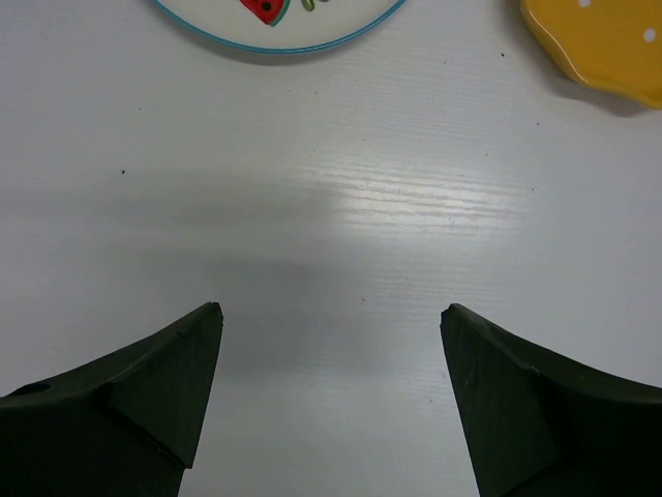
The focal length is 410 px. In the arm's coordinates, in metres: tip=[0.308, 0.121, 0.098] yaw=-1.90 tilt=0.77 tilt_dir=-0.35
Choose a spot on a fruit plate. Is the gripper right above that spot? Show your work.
Fruit plate: pixel (265, 26)
Going straight down, the gripper lands at: (328, 272)
Error right in the image: about -0.037 m
Error up in the image: about 0.150 m
Image right, in the arm's axes = (cos(yaw), sin(yaw)) = (cos(-1.90), sin(-1.90)) = (-0.323, -0.946)
Image up, in the arm's axes = (-sin(yaw), cos(yaw)) = (0.946, -0.323)
Move = error right * image right + error up * image up = -0.037 * (-0.323, -0.946) + 0.150 * (0.946, -0.323) = (0.154, -0.013) m
New position = tip + move = (0.308, 0.121) + (0.154, -0.013) = (0.462, 0.108) m
Distance to move = sqrt(0.154^2 + (-0.013)^2) = 0.155 m
Lined up (within 0.02 m)? 0.155 >= 0.02, so no
